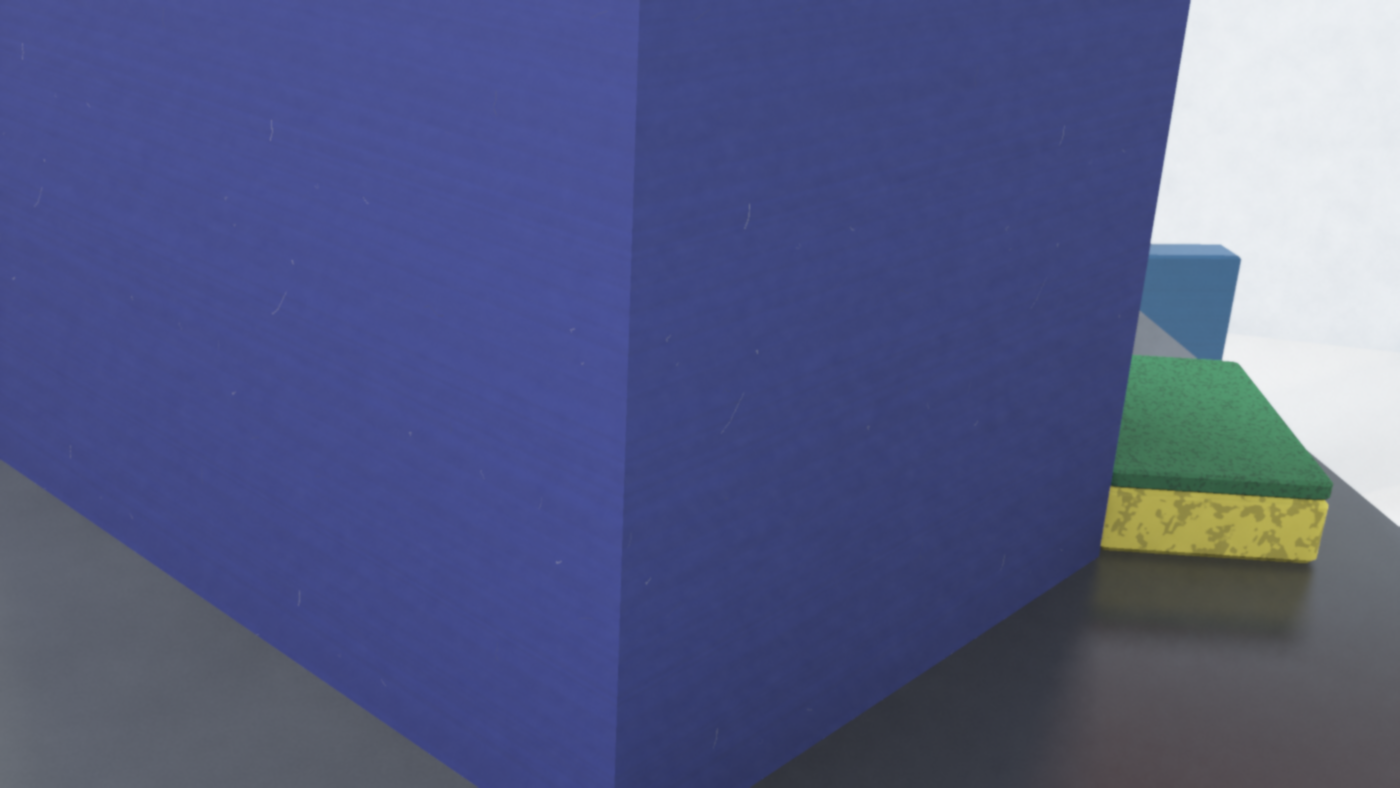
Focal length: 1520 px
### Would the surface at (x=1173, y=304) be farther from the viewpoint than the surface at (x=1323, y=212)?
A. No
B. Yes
A

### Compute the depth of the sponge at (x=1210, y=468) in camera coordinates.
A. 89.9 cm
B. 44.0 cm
B

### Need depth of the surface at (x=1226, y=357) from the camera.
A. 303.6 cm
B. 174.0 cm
A

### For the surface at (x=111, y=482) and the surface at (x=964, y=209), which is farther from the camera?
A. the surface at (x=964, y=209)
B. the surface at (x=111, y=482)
B

